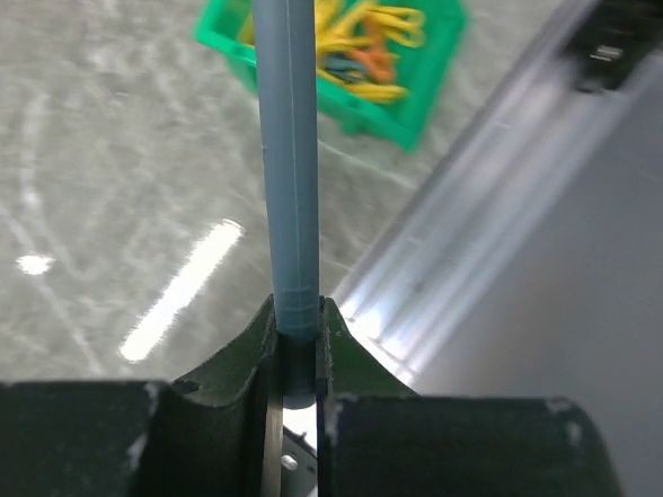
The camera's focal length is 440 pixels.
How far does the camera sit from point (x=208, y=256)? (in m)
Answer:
0.383m.
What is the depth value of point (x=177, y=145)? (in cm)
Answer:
Point (x=177, y=145) sits about 38.4cm away.
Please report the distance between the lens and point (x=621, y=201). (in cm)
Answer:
The camera is 39.3cm from point (x=621, y=201).
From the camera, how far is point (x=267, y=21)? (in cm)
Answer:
Point (x=267, y=21) sits about 8.3cm away.
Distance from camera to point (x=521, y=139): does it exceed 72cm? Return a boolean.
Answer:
False
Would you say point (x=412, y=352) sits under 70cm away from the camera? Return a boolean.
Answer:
True
